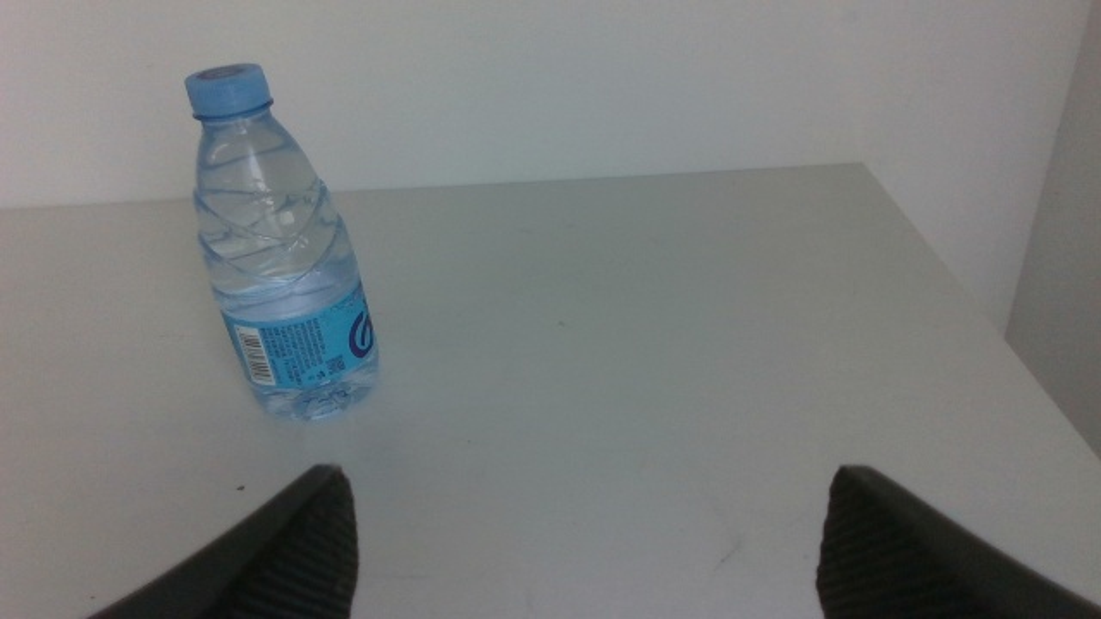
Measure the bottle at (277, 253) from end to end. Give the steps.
Real size ≈ 16.5 cm
Edge pixels: (215, 68), (330, 412)
Size in pixels = sqrt((330 - 215)^2 + (412 - 68)^2) = 363 px
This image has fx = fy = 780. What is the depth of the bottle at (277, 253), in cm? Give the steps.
Depth = focal length * real size / size in pixels = 780 * 16.5 / 363 = 35.5 cm
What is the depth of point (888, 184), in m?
0.64
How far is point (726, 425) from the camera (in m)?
0.36
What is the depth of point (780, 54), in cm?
58.1
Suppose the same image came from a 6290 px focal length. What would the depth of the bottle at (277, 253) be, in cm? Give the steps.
Depth = focal length * real size / size in pixels = 6290 * 16.5 / 363 = 285.9 cm
